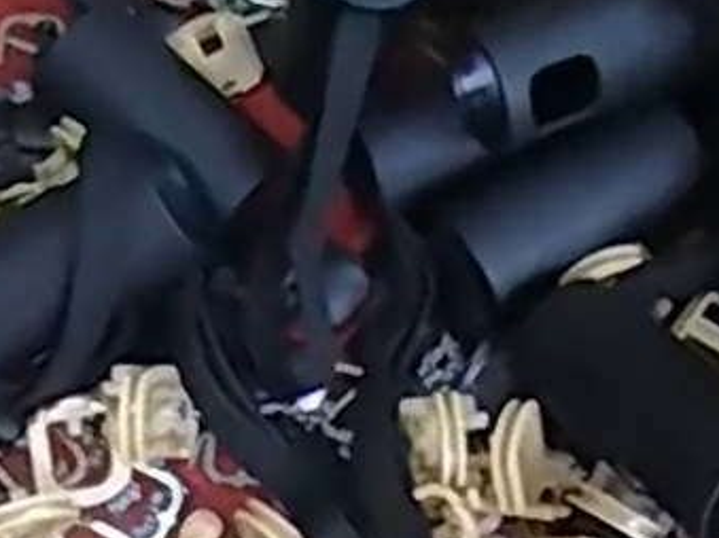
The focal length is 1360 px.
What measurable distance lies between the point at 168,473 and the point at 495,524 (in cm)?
7.4

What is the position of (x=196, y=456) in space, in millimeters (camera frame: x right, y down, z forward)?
(-37, 43, 312)

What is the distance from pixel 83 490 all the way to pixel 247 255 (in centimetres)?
6.5

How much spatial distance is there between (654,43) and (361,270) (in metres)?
0.09

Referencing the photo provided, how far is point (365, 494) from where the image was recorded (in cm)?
29.3

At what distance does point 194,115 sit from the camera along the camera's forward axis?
0.35 metres

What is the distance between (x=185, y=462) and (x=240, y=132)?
0.09 metres

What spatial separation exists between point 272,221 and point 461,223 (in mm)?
44

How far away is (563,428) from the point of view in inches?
12.02

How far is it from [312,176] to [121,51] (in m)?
0.08

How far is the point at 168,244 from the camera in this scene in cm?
29.0

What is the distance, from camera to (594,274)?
0.31 meters

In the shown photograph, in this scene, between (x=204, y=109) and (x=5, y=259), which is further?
(x=204, y=109)

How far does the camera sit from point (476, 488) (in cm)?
30.2

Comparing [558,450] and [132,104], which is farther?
[132,104]

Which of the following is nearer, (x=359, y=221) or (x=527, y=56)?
(x=527, y=56)

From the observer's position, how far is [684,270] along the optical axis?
1.034ft

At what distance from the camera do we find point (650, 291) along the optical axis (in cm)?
31.5

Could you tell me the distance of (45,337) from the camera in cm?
29.4

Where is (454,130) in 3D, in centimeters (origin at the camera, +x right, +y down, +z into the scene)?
(2.3, -3.3, 32.7)

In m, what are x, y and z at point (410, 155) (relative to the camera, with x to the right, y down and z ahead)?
(0.012, -0.027, 0.326)
